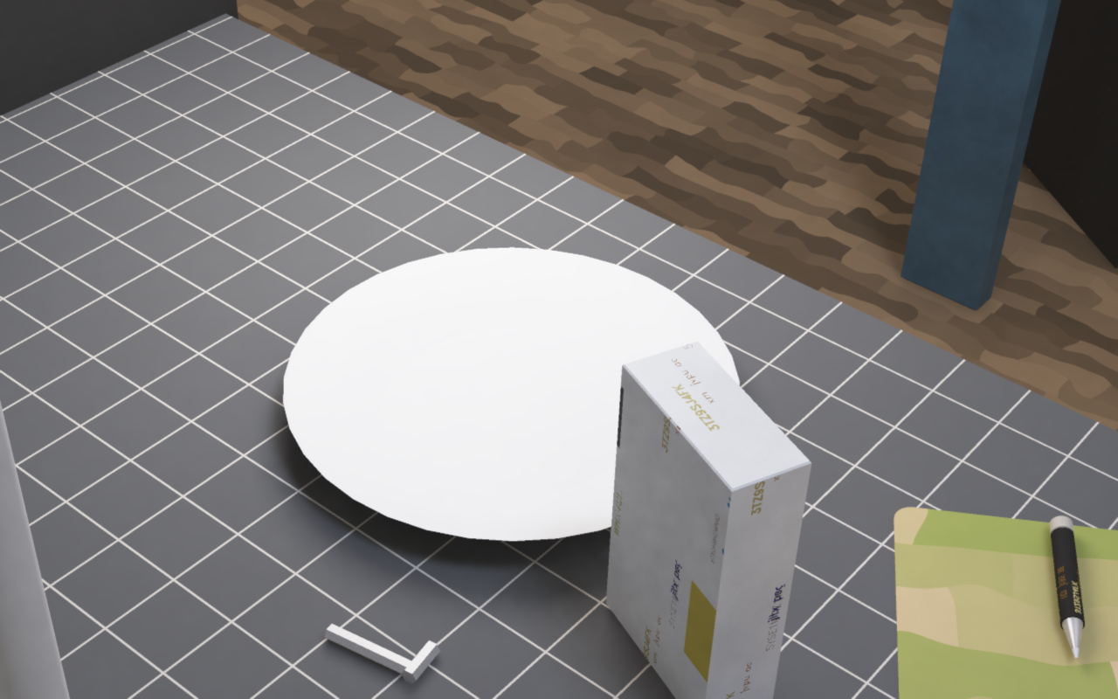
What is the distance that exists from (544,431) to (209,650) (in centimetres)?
22.2

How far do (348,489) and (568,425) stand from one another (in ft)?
0.450

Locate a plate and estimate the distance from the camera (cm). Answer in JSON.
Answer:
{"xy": [482, 388], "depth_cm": 94.5}

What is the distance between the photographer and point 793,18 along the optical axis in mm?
2789

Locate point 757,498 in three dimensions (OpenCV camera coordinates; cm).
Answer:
(8.0, 6.0, 68.1)

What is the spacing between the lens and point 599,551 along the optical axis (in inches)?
33.58

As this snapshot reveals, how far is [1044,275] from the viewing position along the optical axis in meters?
2.236

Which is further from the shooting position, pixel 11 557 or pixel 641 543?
pixel 641 543

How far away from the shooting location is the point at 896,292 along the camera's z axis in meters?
2.197

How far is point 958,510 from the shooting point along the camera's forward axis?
2.900 ft

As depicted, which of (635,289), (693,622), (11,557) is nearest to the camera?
(11,557)

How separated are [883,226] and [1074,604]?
1.539m

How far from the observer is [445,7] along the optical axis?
278.5cm

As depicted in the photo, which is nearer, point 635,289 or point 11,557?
point 11,557

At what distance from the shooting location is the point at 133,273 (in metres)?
1.027

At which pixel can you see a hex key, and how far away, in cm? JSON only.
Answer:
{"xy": [383, 654], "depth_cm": 78.6}

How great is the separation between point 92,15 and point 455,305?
39.6 cm

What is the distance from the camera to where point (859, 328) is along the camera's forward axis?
1004 millimetres

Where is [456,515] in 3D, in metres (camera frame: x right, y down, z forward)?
(-0.052, 0.084, 0.849)
